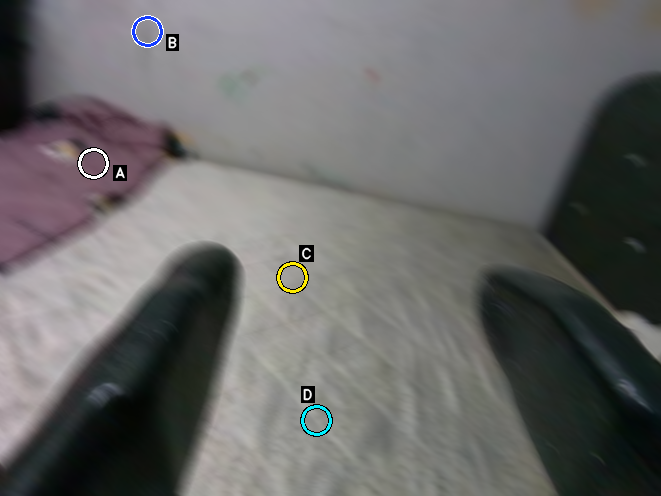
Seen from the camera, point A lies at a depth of 1142 mm.
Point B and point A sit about 488 mm from each other.
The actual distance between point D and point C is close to 366 mm.
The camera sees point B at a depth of 1314 mm.
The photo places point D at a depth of 577 mm.
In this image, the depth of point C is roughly 892 mm.
